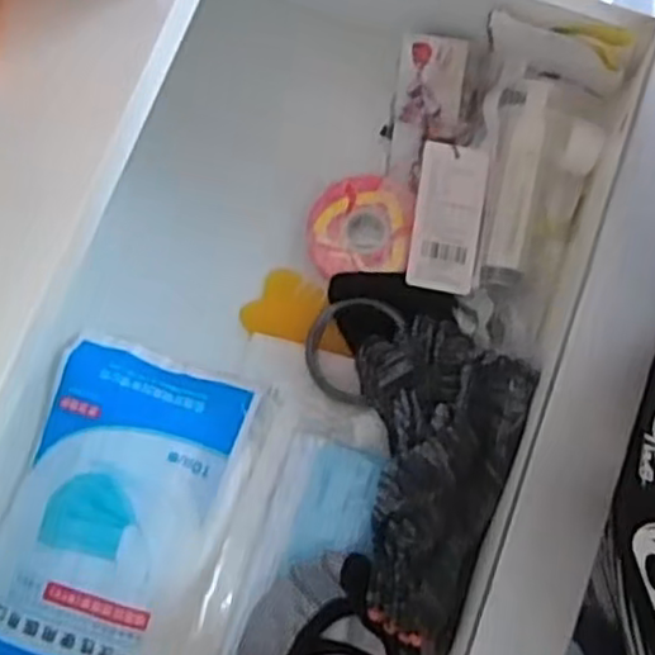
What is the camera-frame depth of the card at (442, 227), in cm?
56.5
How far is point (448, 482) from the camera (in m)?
0.46
